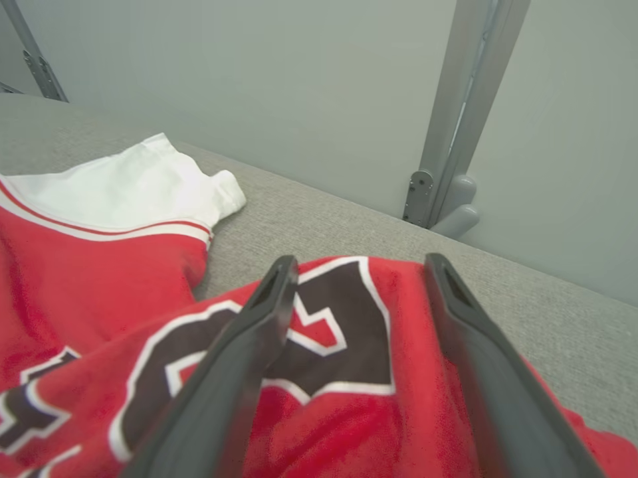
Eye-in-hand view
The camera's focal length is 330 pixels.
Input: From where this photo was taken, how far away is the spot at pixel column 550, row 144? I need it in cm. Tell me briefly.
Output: The depth is 36.2 cm.
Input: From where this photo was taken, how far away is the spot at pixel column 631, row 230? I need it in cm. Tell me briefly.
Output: The depth is 35.2 cm.
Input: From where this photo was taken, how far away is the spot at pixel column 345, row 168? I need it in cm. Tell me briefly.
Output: The depth is 52.6 cm.
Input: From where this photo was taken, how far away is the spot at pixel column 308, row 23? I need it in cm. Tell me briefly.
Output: The depth is 41.4 cm.
